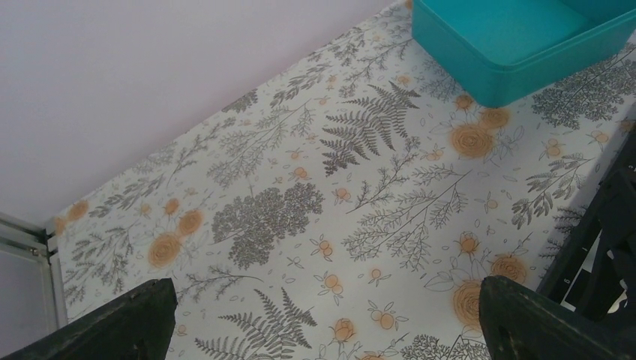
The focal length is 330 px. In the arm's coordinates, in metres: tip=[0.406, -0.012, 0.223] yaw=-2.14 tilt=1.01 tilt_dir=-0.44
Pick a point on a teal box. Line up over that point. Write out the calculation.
Teal box: at (508, 45)
Going straight down, the gripper lands at: (379, 352)
Offset right in the image ≈ 0.197 m
Offset up in the image ≈ 0.338 m
Image right, in the arm's axes = (cos(yaw), sin(yaw)) = (cos(-2.14), sin(-2.14)) = (-0.539, -0.842)
Image up, in the arm's axes = (-sin(yaw), cos(yaw)) = (0.842, -0.539)
Move = offset right · image right + offset up · image up = 0.197 · (-0.539, -0.842) + 0.338 · (0.842, -0.539) = (0.178, -0.348) m
Goal = tip + move = (0.406, -0.012) + (0.178, -0.348) = (0.584, -0.360) m
Distance to move = √(0.178² + (-0.348)²) = 0.391 m
Lined up already (within 0.02 m)? 0.391 ≥ 0.02, so no
